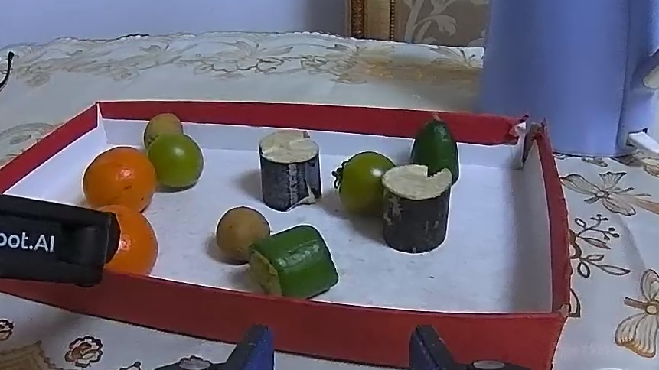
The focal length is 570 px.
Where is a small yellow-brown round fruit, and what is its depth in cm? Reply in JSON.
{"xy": [243, 225], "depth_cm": 27.4}
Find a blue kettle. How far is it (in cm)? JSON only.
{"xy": [579, 42], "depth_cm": 35.7}
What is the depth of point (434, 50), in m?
0.632
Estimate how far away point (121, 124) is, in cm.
40.7
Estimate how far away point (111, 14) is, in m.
0.973
